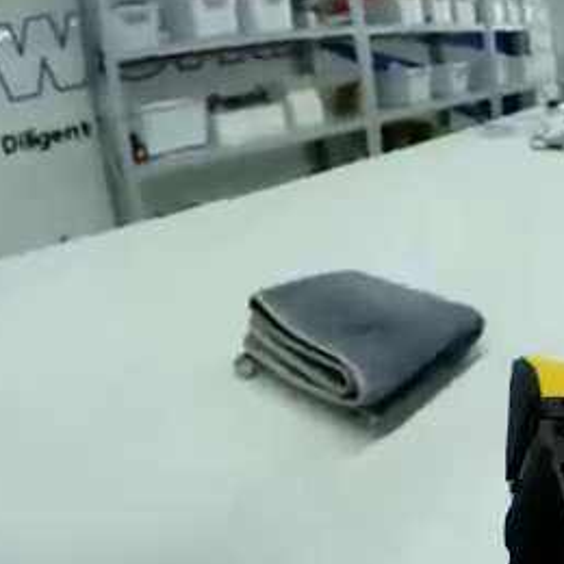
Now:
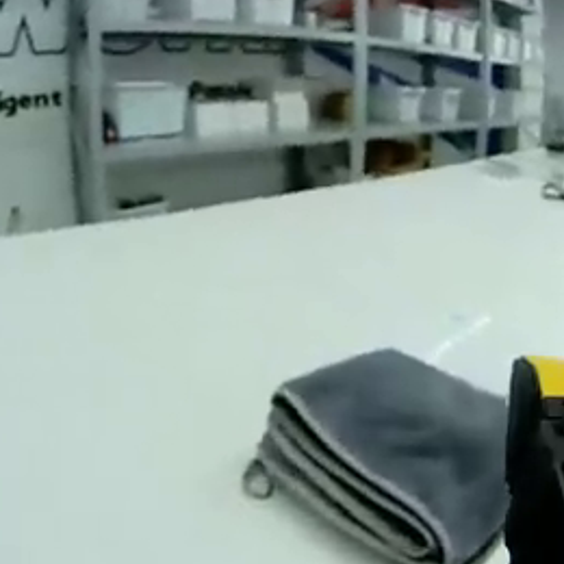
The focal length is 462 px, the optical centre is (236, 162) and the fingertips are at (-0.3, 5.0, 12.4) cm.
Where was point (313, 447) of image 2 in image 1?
[278, 333]
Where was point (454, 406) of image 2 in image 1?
[384, 295]
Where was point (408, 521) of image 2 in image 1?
[339, 369]
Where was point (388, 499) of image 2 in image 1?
[327, 358]
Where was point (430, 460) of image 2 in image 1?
[364, 332]
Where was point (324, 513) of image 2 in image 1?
[288, 378]
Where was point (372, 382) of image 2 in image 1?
[326, 286]
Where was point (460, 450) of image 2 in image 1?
[385, 322]
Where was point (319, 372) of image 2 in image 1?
[287, 283]
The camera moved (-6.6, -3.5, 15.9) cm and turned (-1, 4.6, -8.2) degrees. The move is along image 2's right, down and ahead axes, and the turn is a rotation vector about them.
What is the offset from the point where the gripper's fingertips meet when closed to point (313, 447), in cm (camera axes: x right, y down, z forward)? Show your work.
Match in image 1: (278, 333)
Lens distortion: too large to triangulate
Depth by eye ≈ 26.0 cm
Right of the camera ≈ 5.1 cm
Down from the camera ≈ 18.9 cm
Offset = (right, down, depth) − fingertips = (5.1, 18.9, 26.0) − (-0.3, 5.0, 12.4) = (5.4, 13.9, 13.6) cm
Between the fingers? no
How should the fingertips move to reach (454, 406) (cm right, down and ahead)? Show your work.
Match in image 1: (384, 295)
Lens distortion: too large to triangulate
Depth by eye ≈ 28.3 cm
Right of the camera ≈ 16.4 cm
Down from the camera ≈ 18.3 cm
Offset = (right, down, depth) − fingertips = (16.4, 18.3, 28.3) − (-0.3, 5.0, 12.4) = (16.7, 13.3, 15.9) cm
Between the fingers? no
